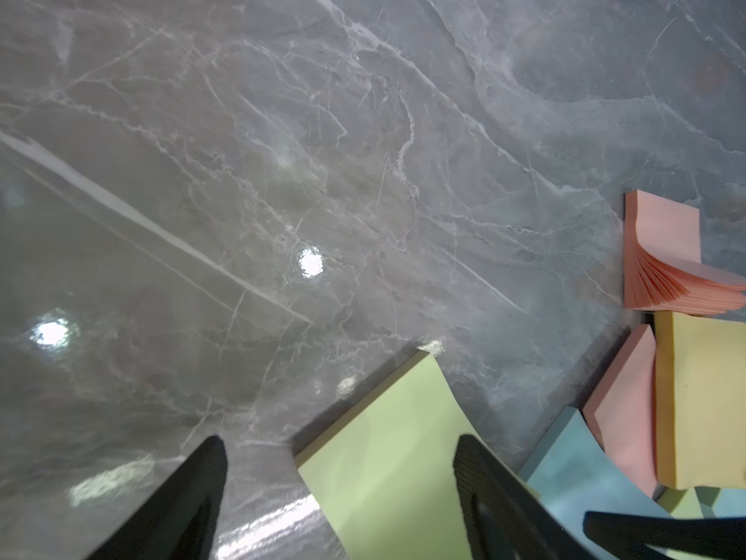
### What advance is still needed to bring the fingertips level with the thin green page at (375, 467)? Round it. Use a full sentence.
Depth-wise, along the approach, the thin green page at (375, 467) lies in front of the fingers by 1 inch.

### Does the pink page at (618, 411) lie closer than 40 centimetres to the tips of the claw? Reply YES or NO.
YES

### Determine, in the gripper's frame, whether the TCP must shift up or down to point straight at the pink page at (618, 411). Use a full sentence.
To aim directly at the pink page at (618, 411), the end effector must shift, in its own frame, down.

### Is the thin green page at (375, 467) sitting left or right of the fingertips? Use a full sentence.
Relative to the end effector, the thin green page at (375, 467) falls on the right.

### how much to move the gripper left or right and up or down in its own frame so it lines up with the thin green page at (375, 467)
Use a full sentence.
The in-plane displacement from the gripper axis to the thin green page at (375, 467) amounts to 1.5 centimetres to the right and 4.6 centimetres down.

